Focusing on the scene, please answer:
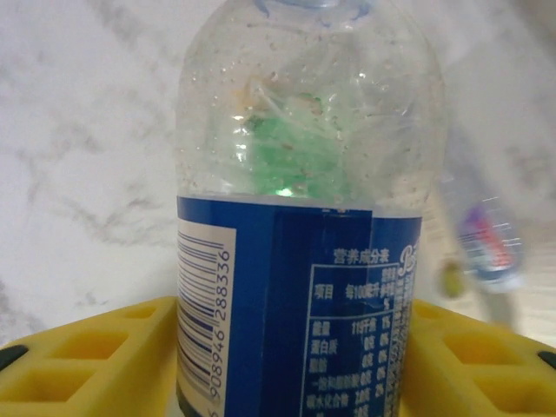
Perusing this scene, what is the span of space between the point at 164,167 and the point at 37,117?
2.87 inches

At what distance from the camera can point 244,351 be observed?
64 mm

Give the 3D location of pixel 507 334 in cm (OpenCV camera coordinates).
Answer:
(4.8, 2.7, 7.0)

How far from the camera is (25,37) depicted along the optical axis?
0.622 ft

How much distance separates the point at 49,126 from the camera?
0.628ft

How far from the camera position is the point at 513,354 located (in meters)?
0.063

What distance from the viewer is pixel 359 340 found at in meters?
0.065

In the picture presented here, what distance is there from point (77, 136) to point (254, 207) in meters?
0.181

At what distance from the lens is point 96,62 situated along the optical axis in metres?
0.204

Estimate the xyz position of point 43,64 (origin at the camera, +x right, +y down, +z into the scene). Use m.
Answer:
(-0.133, -0.081, 0.192)

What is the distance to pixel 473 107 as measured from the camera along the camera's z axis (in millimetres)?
352

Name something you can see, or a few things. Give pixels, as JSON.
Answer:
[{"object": "clear plastic bottle", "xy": [304, 156]}]

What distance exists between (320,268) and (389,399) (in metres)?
0.035

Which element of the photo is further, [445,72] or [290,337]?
[445,72]

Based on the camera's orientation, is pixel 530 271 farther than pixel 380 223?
Yes

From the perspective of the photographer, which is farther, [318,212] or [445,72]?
[445,72]

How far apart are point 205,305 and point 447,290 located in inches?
8.53

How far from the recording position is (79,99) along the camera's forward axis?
19.9 centimetres
